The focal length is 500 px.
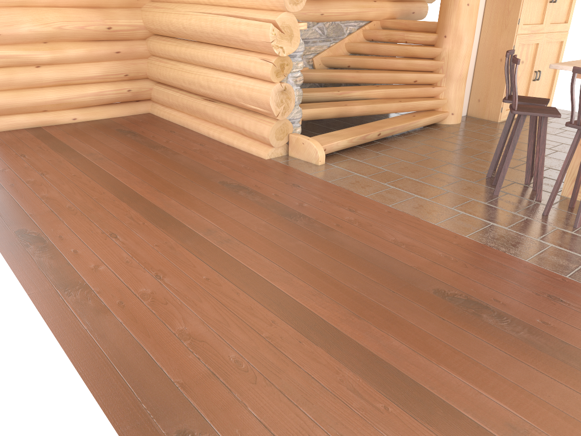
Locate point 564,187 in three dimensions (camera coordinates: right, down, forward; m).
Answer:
(2.76, -0.31, 5.07)

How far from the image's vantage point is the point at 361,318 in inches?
122

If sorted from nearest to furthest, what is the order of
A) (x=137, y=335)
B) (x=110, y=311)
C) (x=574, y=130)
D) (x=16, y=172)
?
(x=137, y=335), (x=110, y=311), (x=16, y=172), (x=574, y=130)

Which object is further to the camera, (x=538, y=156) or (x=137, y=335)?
(x=538, y=156)

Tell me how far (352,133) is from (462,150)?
4.75ft

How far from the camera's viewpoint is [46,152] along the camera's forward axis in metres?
6.02

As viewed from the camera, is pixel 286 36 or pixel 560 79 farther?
pixel 560 79

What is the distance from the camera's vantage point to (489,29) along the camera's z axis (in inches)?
307

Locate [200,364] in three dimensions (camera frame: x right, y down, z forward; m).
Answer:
(-0.48, 0.78, 2.68)

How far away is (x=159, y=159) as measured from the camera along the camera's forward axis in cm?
587

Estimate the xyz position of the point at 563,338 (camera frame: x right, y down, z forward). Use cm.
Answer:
(161, 71, 296)

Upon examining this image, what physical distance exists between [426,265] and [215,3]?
4418mm

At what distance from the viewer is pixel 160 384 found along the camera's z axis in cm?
254

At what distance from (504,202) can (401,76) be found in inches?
130

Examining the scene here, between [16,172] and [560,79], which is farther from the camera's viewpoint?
[560,79]

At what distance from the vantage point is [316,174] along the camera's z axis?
5.52m

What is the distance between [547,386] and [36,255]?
3.45 meters

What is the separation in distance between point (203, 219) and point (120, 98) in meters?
4.24

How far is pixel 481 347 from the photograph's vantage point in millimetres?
2863

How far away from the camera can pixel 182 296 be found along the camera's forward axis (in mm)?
3273

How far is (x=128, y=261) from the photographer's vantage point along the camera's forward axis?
367 cm

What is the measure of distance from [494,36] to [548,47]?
1.29 m

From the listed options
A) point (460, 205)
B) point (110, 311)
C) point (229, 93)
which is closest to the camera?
point (110, 311)
